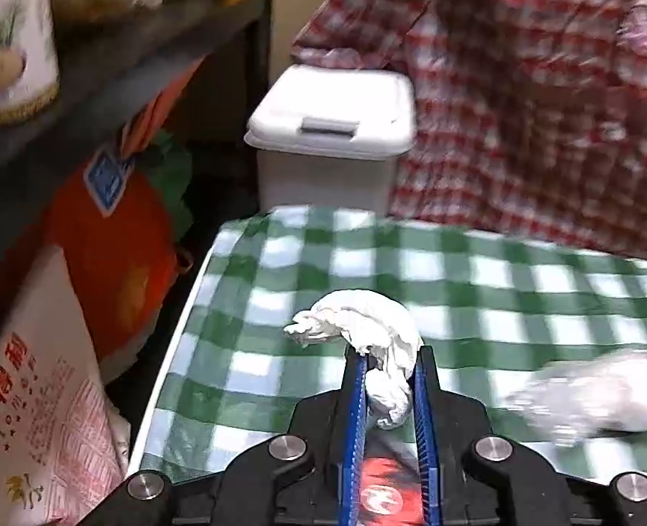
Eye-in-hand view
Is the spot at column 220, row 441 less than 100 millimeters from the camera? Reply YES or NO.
NO

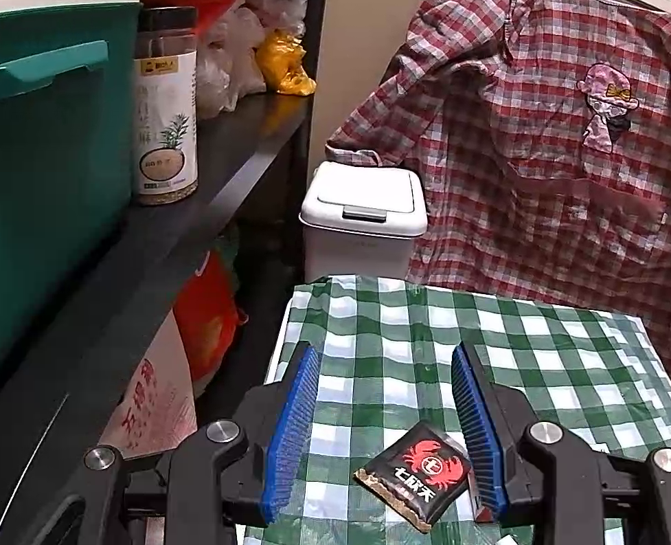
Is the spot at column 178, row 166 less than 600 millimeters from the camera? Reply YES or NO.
YES

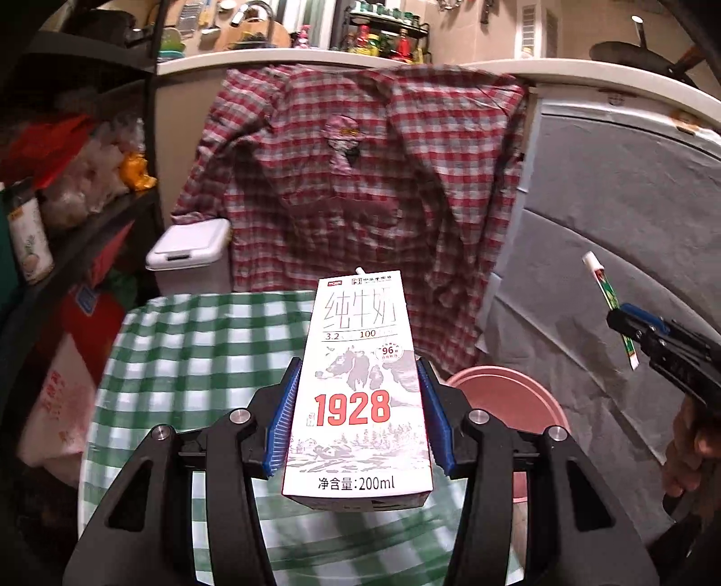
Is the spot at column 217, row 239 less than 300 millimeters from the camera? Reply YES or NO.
NO

